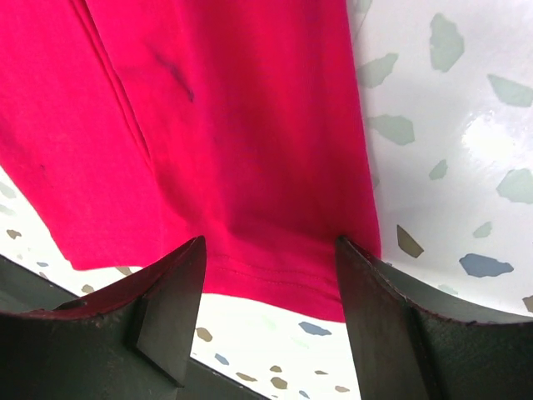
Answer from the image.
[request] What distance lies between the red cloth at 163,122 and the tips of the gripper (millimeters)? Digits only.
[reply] 72
